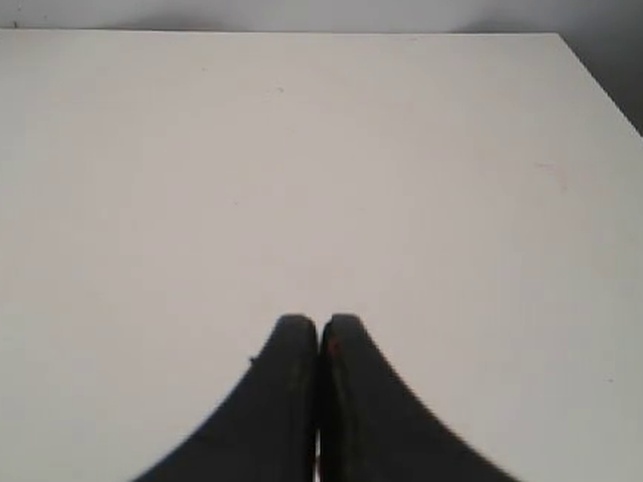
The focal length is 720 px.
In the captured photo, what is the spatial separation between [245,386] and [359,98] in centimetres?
52.0

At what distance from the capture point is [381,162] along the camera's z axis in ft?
1.68

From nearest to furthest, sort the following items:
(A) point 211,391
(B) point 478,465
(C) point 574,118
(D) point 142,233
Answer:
(B) point 478,465 < (A) point 211,391 < (D) point 142,233 < (C) point 574,118

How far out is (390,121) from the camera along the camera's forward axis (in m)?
0.56

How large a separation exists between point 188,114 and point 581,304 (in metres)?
0.32

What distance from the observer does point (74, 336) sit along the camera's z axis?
36.6 centimetres

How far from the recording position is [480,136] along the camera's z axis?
0.55 meters

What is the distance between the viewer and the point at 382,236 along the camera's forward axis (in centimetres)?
44.1

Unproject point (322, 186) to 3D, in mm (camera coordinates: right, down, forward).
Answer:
(0, -36, 483)

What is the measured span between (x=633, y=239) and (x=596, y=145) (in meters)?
0.12

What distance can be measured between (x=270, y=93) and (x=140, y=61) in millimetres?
132

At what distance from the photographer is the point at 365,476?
0.07 metres

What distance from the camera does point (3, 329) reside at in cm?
36.8

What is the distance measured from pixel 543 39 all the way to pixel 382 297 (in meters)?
0.43

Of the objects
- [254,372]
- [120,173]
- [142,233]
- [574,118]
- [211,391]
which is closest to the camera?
[254,372]

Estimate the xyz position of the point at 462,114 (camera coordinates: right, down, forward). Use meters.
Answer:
(0.112, -0.101, 0.576)

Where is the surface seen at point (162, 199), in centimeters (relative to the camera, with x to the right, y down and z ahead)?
(-10.2, -2.7, 46.4)

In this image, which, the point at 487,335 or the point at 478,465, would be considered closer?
the point at 478,465

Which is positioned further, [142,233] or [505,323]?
[142,233]

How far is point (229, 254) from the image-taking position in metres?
0.42

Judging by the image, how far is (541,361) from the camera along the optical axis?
1.198 ft

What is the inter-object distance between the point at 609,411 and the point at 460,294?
9.6 centimetres

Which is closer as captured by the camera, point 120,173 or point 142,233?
point 142,233
